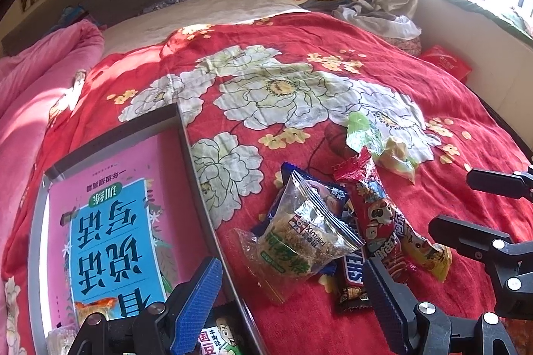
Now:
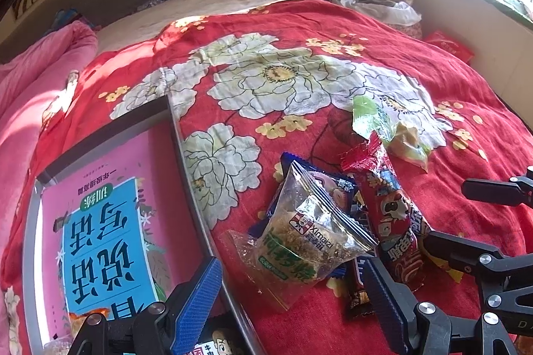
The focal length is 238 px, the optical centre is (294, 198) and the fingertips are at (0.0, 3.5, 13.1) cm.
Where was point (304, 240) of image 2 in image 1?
[300, 238]
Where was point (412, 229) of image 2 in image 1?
[396, 233]
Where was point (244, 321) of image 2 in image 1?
[244, 311]
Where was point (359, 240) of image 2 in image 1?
[348, 241]
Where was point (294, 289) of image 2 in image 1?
[290, 283]
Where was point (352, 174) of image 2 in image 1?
[344, 183]
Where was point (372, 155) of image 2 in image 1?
[362, 167]
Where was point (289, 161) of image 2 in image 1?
[289, 170]
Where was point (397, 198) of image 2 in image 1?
[382, 206]
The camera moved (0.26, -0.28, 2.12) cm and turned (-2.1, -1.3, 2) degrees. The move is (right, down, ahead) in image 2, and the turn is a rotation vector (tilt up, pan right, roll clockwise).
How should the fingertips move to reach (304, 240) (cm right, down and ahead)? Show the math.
Match in image 1: (300, 238)
Lens distortion: small
Without the rotation = (300, 238) rotated by (2.1, 1.3, -2) degrees = (307, 229)
Disparity in y = 229 − 240 = -11 px
Pixels from centre = 229 − 198 = 31 px
Depth = (focal length × move down − pixels from centre × move ahead) ÷ disparity = (238 × (-0.28) − 31 × 2.12) ÷ (-11) = (-66.64 − 65.72) ÷ (-11) = -132.36 ÷ (-11) = 12.0 cm
Right of the camera = (x − centre x) × depth ÷ focal length = (304 − 294) × 12.0 ÷ 238 = 0.5 cm
Down from the camera = (y − centre y) × depth ÷ focal length = (240 − 198) × 12.0 ÷ 238 = 2.1 cm
Offset = (right, down, depth) − fingertips = (0.5, 2.1, 12.0) − (0.0, 3.5, 13.1) = (0.5, -1.4, -1.1) cm
Would the fingertips close on that exact spot? maybe
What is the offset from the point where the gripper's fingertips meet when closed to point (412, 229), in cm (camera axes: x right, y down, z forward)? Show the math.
Match in image 1: (396, 233)
Lens distortion: too large to triangulate
Depth ≈ 14.1 cm
Right of the camera ≈ 7.7 cm
Down from the camera ≈ 2.1 cm
Offset = (right, down, depth) − fingertips = (7.7, 2.1, 14.1) − (0.0, 3.5, 13.1) = (7.7, -1.4, 1.0) cm
Would the fingertips close on that exact spot? no
